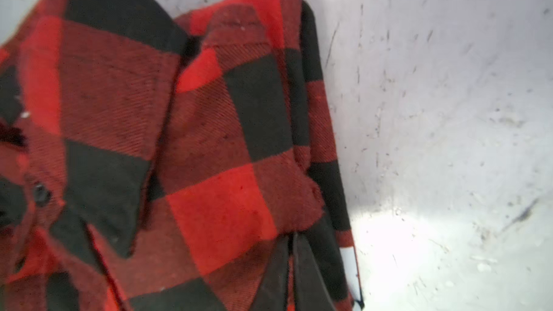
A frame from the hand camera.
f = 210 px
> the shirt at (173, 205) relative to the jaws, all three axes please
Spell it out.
five centimetres to the left, two centimetres up, zero centimetres forward
